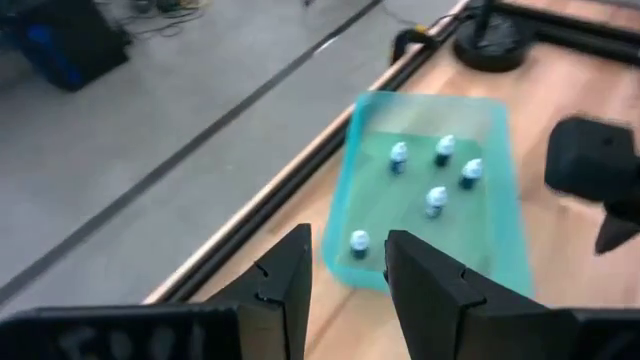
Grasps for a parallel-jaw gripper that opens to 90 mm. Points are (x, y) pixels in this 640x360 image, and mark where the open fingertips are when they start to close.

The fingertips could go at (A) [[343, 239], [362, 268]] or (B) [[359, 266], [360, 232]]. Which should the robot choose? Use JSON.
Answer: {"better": "B", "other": "blocked"}

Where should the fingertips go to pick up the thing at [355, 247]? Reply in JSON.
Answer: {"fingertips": [[348, 235], [370, 262]]}

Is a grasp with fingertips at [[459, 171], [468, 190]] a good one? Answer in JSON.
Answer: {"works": true}

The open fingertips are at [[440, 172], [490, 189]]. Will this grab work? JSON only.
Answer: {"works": false, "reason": "blocked"}

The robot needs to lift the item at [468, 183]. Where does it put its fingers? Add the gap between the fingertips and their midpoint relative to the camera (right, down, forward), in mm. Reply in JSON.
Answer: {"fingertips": [[461, 166], [476, 194]], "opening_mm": 45, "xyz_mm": [183, -4, 404]}

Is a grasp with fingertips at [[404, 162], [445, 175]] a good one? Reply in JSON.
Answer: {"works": false, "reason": "finger_hits_object"}

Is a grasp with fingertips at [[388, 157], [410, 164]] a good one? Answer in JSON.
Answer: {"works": true}

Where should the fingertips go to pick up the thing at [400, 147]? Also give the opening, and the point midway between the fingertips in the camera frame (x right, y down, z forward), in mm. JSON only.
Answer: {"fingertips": [[383, 161], [412, 165]], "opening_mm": 37, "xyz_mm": [99, -26, 429]}

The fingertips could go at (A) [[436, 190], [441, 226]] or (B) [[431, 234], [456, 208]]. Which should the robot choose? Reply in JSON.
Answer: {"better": "A", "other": "slips"}

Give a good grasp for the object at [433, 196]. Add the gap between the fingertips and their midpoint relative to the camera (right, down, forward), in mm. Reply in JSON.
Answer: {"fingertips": [[424, 187], [443, 230]], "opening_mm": 61, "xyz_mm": [132, 30, 387]}

